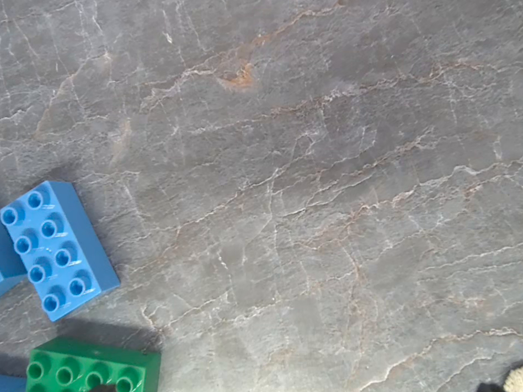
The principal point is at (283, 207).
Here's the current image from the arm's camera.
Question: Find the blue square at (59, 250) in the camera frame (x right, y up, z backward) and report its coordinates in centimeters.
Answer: (-12.1, -2.5, -19.2)

